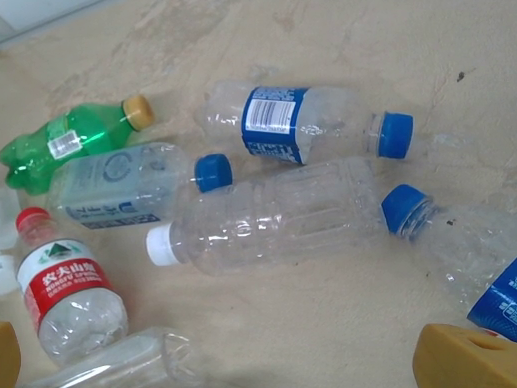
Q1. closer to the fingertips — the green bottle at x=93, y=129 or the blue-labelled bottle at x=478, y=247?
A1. blue-labelled bottle

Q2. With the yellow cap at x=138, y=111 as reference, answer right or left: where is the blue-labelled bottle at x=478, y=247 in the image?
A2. right

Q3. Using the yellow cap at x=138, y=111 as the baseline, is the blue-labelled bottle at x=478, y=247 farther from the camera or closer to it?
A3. closer

